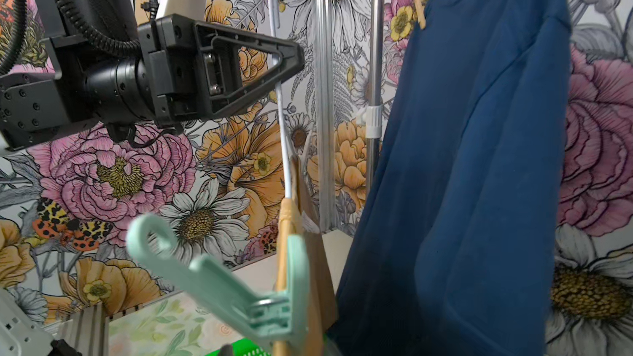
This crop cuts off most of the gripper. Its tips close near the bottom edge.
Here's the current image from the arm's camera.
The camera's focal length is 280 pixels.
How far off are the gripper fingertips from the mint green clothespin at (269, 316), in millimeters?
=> 14
